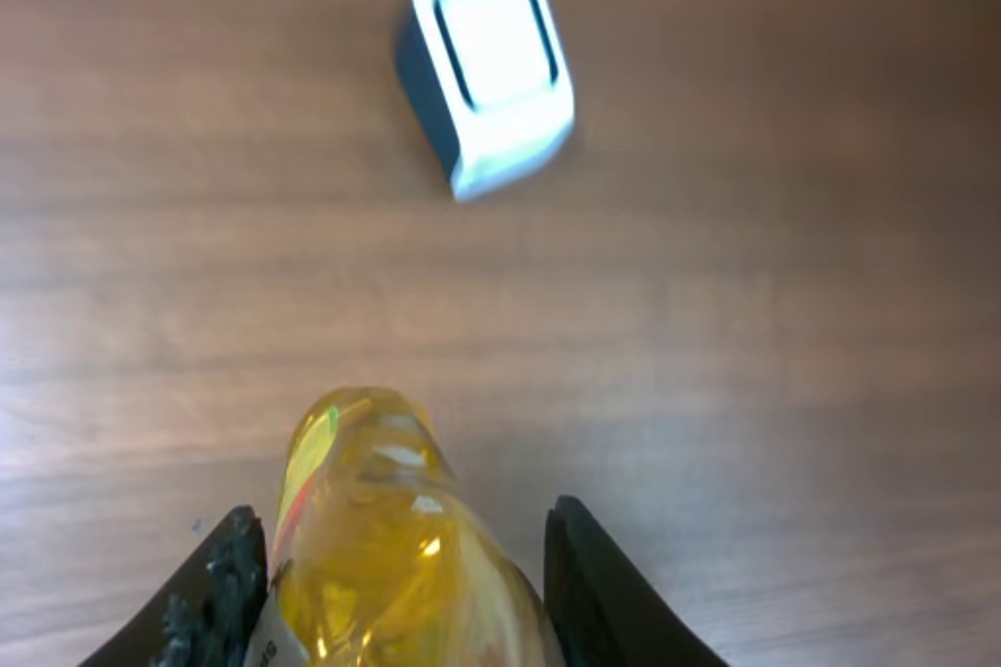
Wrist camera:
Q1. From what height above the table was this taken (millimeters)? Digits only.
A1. 393

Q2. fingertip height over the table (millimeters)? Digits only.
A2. 295

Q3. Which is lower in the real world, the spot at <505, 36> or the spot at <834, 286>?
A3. spot at <834, 286>

